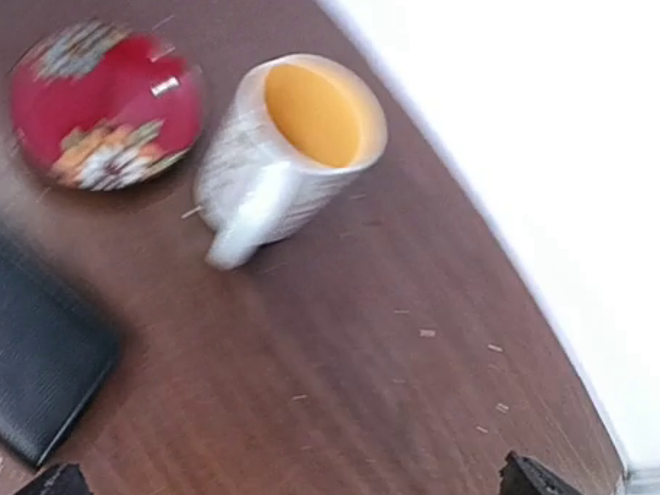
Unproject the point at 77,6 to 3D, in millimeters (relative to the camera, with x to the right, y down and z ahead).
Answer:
(-234, -227, 379)

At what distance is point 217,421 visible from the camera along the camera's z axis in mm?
315

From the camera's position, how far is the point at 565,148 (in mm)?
455

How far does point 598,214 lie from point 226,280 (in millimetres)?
373

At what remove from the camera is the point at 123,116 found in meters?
0.355

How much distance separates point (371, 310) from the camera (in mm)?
408

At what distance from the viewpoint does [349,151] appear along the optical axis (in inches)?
12.26

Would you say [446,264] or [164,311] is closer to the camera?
[164,311]

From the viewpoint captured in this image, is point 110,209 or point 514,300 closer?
point 110,209

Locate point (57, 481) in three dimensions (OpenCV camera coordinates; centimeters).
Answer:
(-5.2, 4.6, 7.8)

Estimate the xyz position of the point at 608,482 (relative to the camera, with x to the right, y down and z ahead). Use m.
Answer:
(0.340, 0.281, 0.482)

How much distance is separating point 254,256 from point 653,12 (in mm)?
408

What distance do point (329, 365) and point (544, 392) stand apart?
0.261 metres

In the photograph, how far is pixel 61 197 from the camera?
317mm

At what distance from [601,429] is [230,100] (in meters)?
0.551

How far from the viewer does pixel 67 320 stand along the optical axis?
0.863 feet

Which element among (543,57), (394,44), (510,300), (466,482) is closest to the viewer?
(466,482)

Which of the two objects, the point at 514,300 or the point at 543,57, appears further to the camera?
the point at 514,300

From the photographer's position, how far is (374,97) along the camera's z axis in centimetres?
51.1

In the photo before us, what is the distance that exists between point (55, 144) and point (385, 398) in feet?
1.065

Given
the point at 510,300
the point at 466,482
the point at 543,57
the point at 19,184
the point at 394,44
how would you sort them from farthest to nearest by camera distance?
the point at 394,44, the point at 510,300, the point at 543,57, the point at 466,482, the point at 19,184

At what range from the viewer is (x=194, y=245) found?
35.4 cm

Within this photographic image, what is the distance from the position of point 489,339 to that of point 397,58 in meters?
0.329
